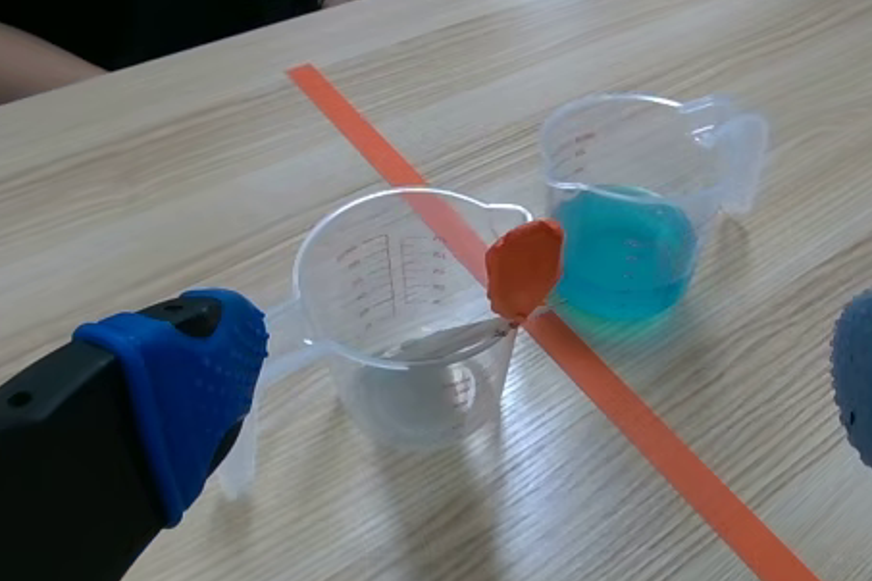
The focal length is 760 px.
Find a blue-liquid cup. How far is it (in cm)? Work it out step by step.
Pixel: (643, 170)
Edge pixels: (654, 97), (654, 314)
Apparent span = 314 − 97 = 217 px
Real span ≈ 11.1 cm
Depth = focal length × real span ÷ apparent span = 760 × 11.1 ÷ 217 = 38.9 cm
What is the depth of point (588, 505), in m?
0.328
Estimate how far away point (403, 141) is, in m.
0.488
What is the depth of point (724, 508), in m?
0.329
